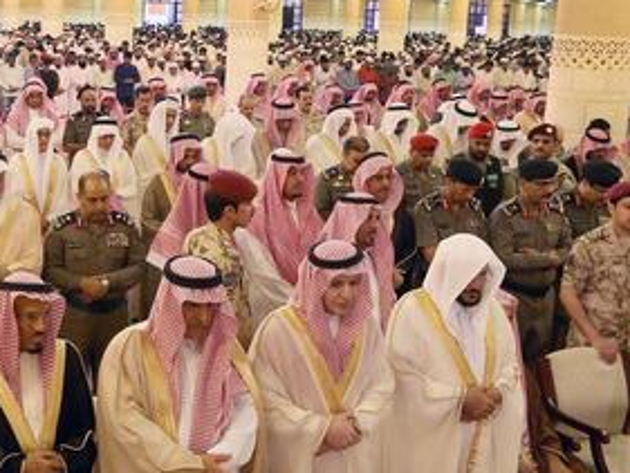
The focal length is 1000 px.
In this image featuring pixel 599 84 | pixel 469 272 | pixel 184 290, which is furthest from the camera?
pixel 599 84

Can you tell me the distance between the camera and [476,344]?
3.83 meters

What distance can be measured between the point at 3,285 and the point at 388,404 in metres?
1.38

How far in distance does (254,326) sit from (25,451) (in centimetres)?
241

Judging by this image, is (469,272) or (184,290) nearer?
(184,290)

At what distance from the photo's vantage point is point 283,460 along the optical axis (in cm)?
339

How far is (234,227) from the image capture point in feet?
15.2

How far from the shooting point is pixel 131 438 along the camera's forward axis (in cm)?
302

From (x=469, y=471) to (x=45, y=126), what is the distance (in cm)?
503

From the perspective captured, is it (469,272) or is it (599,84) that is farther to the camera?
(599,84)

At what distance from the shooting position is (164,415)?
311 centimetres

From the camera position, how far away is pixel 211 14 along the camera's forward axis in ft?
145

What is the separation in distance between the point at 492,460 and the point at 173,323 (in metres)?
1.39

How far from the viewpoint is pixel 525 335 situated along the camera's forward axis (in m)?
5.51

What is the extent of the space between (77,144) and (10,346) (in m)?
6.09

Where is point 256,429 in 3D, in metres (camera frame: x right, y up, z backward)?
(-0.19, -0.60, -3.19)

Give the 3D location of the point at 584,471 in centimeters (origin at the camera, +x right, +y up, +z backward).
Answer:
(97, -88, -416)

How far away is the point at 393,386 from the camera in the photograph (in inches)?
144

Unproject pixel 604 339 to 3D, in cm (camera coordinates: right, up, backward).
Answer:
(124, -45, -489)

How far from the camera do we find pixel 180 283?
10.1 feet

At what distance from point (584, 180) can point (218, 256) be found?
252cm

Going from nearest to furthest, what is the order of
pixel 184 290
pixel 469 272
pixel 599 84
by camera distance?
1. pixel 184 290
2. pixel 469 272
3. pixel 599 84
